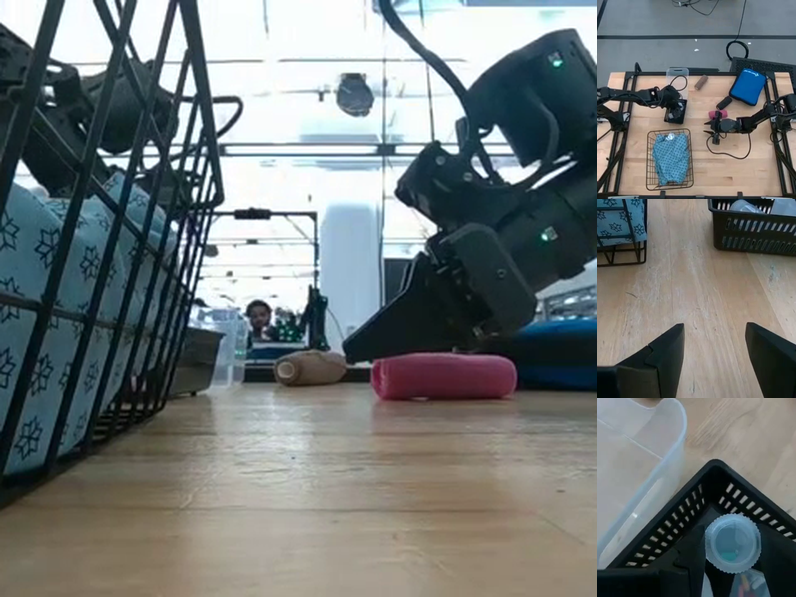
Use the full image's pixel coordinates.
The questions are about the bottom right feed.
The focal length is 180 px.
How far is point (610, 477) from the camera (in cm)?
16.5
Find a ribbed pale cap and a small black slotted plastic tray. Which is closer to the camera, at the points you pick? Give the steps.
Ribbed pale cap: at (732, 543), depth ~ 9.9 cm
Small black slotted plastic tray: at (719, 478), depth ~ 13.2 cm
Compare the depths: 9.9 < 13.2
Answer: ribbed pale cap
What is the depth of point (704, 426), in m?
0.19
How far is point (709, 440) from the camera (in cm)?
18.9
